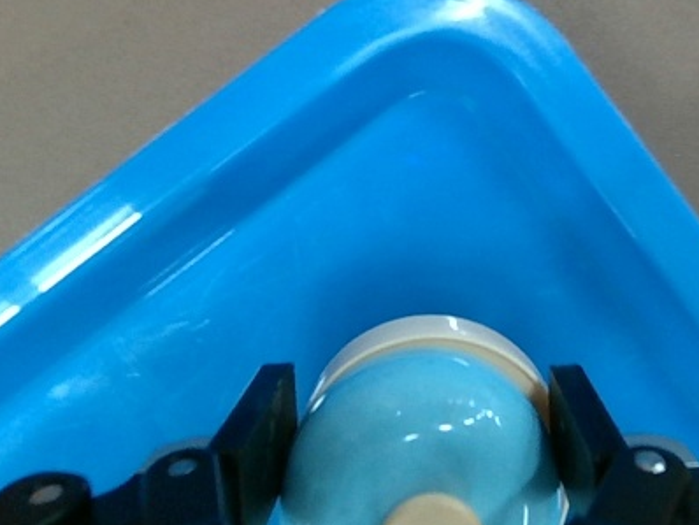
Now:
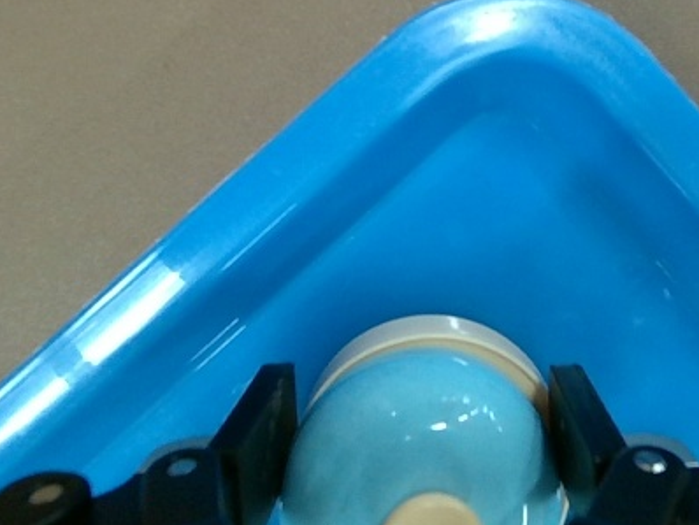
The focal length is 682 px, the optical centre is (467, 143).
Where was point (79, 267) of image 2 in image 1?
[31, 203]
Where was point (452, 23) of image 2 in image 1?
[386, 1]
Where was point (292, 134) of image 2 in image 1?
[229, 92]
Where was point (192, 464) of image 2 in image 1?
on the gripper
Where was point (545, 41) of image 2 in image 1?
[470, 25]
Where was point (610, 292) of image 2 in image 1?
[525, 266]
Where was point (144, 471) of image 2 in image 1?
on the gripper
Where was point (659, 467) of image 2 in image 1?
on the gripper
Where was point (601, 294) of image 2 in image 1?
[517, 267]
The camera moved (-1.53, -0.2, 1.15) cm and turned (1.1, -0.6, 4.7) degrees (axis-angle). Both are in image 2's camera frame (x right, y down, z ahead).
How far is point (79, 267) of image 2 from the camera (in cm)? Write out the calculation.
Same point in image 1: (31, 203)
Lens distortion: small
Corrected for the turn = (31, 203) rotated by (-1.1, 0.6, -4.7) degrees = (47, 251)
Disparity in x = 47 - 79 = -32 px
Pixels from centre = 47 - 467 = -420 px
Depth = (focal length * move right - pixels from centre * move ahead) / disparity = (682 * (-1.53) - (-420) * 1.15) / (-32) = (-1043.46 - (-483)) / (-32) = -560.46 / (-32) = 17.5 cm
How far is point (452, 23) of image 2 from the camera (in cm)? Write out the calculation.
Same point in image 1: (386, 1)
Lens distortion: small
Corrected for the turn = (386, 1) rotated by (-1.1, 0.6, -4.7) degrees = (383, 22)
Disparity in x = 383 - 452 = -69 px
Pixels from centre = 383 - 467 = -84 px
Depth = (focal length * move right - pixels from centre * move ahead) / disparity = (682 * (-1.53) - (-84) * 1.15) / (-69) = (-1043.46 - (-96.6)) / (-69) = -946.86 / (-69) = 13.7 cm
